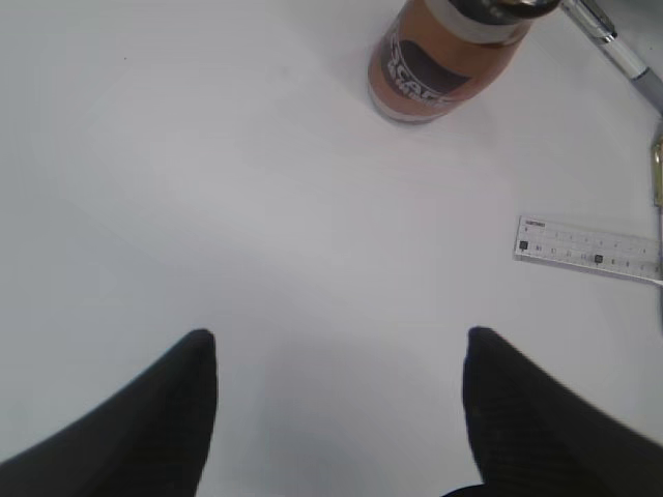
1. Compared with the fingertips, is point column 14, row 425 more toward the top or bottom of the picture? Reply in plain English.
Point column 14, row 425 is closer to the bottom edge than the fingertips.
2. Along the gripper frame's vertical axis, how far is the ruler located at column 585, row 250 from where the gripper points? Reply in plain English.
For the arm to point straight at the ruler located at column 585, row 250, its up/down shift in the end effector's frame is 2.3 inches down.
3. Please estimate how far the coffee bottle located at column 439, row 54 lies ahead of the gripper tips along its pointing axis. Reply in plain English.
Ignoring sideways offset, the coffee bottle located at column 439, row 54 is ahead of the fingertips along the tool axis by 5.3 inches.
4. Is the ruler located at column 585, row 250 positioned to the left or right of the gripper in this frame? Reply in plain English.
With respect to the fingers, the ruler located at column 585, row 250 is located on the right.
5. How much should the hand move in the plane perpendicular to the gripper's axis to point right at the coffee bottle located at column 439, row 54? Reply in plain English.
For the TCP to aim directly at the coffee bottle located at column 439, row 54, the required in-plane correction is 1.7 inches right and 2.6 inches up.
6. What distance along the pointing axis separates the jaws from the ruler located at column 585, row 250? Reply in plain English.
The axial distance from the jaws to the ruler located at column 585, row 250 is 8.2 inches.
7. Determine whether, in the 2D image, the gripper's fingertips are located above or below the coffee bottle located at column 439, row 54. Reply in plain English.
The gripper's fingertips appear below the coffee bottle located at column 439, row 54 in the 2D image.
